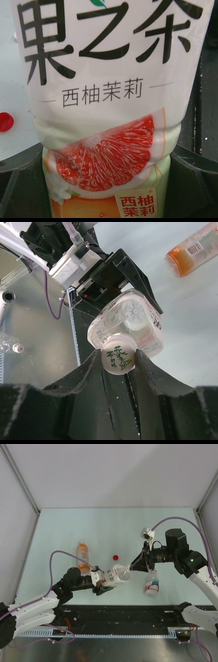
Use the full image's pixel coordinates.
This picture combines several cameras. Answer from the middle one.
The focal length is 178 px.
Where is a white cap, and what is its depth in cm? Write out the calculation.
Position in the image: (118, 357)
Edges: (115, 374), (122, 333)
Size in pixels = √((122 − 115)² + (374 − 333)²) = 42 px
True size ≈ 3.5 cm
Depth = focal length × true size ÷ size in pixels = 178 × 3.5 ÷ 42 = 14.8 cm
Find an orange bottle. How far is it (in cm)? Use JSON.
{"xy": [205, 242], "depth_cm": 39.0}
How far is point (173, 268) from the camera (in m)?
0.43
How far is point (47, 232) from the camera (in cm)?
26.4
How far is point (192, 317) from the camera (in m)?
0.41
